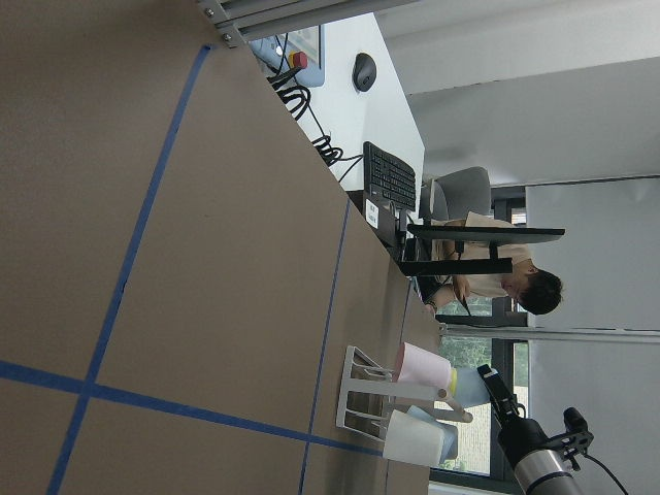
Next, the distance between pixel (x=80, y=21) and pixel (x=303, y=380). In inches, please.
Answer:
approximately 19.5 inches
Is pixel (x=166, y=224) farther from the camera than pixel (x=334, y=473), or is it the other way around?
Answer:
pixel (x=334, y=473)
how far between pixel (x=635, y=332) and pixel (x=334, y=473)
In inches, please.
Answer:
approximately 37.2 inches
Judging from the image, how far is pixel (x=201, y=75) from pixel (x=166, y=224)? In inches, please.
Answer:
approximately 6.4 inches
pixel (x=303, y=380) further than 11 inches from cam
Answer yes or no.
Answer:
yes
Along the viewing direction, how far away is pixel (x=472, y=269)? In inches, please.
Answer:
approximately 49.0 inches
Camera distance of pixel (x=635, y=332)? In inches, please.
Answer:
approximately 49.3 inches
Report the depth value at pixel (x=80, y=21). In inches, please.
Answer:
approximately 14.2 inches
